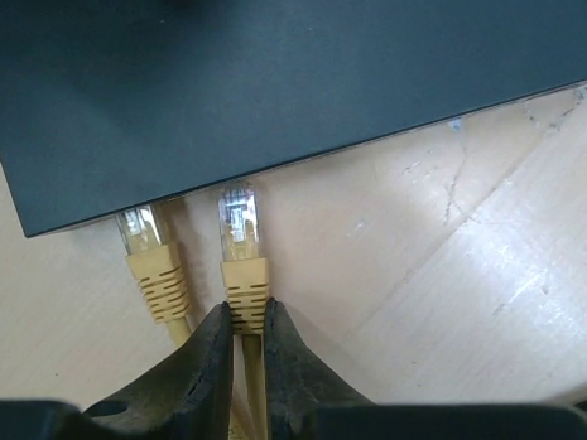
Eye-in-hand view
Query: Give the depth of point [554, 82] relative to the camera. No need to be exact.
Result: 0.12m.
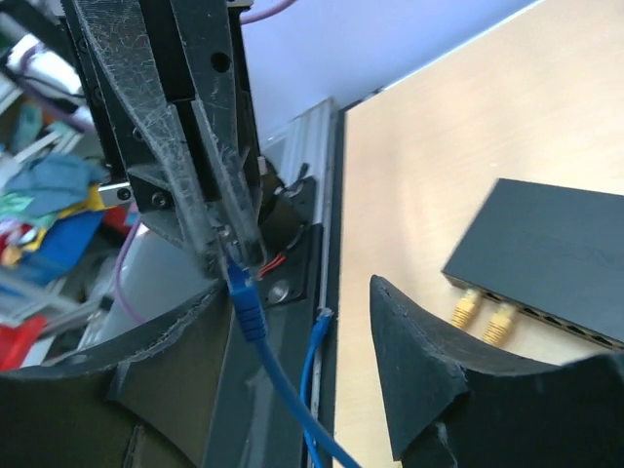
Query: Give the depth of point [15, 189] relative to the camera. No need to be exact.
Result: 1.52m.
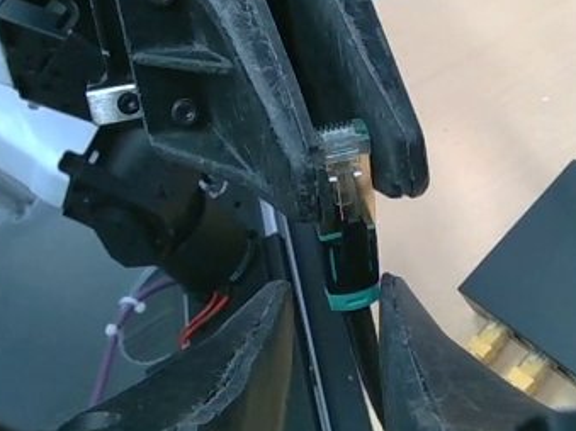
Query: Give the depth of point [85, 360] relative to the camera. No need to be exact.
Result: 0.54m.
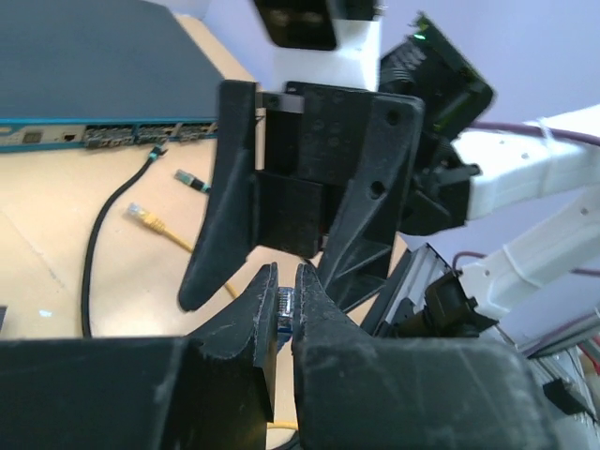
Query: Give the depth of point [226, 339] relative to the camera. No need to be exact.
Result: 0.07m.
